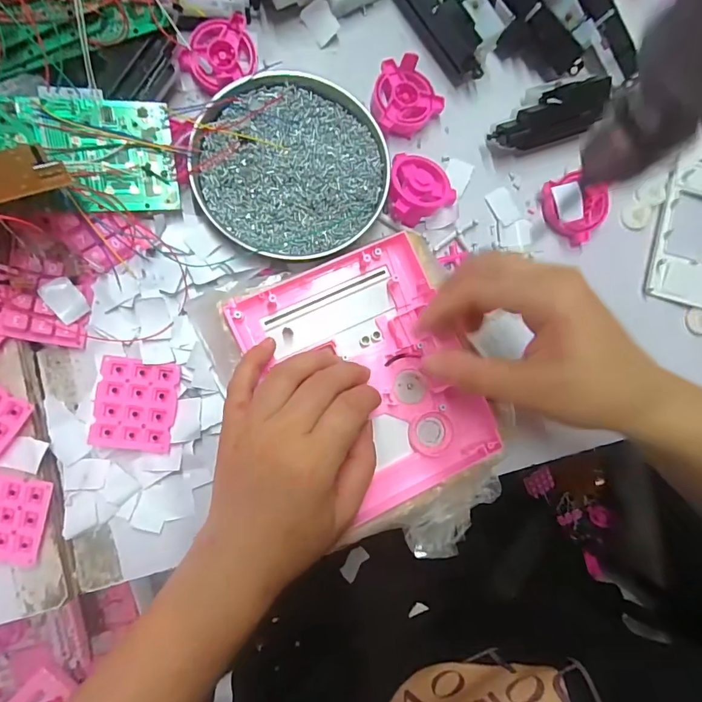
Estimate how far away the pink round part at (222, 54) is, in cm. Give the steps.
Edges: (180, 70), (248, 32)
Actual size ≈ 5.6 cm
Apparent size = sqrt((248 - 180)^2 + (70 - 32)^2) = 78 px
Focal length ≈ 440 px
Depth = focal length * actual size / apparent size = 440 * 5.6 / 78 = 31.6 cm
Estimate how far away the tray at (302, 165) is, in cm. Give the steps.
Edges: (187, 165), (391, 167)
Actual size ≈ 14.6 cm
Apparent size = sqrt((391 - 187)^2 + (167 - 165)^2) = 204 px
Depth = focal length * actual size / apparent size = 440 * 14.6 / 204 = 31.5 cm
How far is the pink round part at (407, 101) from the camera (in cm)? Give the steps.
Edges: (382, 61), (422, 129)
Actual size ≈ 6.0 cm
Apparent size = sqrt((422 - 382)^2 + (129 - 61)^2) = 79 px
Depth = focal length * actual size / apparent size = 440 * 6.0 / 79 = 33.4 cm
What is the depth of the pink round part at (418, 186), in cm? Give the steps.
Edges: (412, 154), (412, 228)
Actual size ≈ 5.6 cm
Apparent size = 228 - 154 = 74 px
Depth = focal length * actual size / apparent size = 440 * 5.6 / 74 = 33.3 cm
